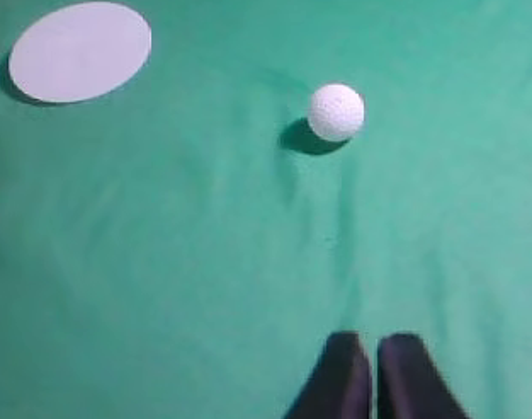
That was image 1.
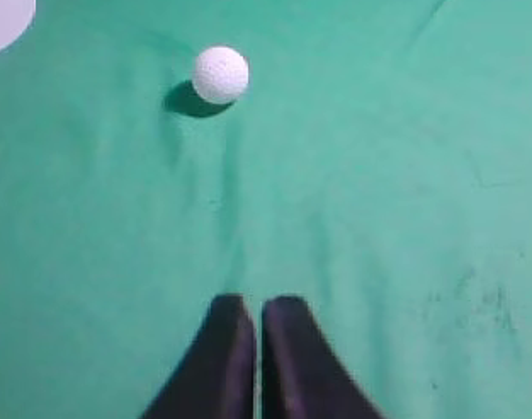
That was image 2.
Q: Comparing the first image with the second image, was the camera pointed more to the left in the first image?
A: yes
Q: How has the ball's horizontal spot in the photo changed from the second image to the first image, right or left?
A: right
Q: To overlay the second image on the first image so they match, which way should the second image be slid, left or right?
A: right
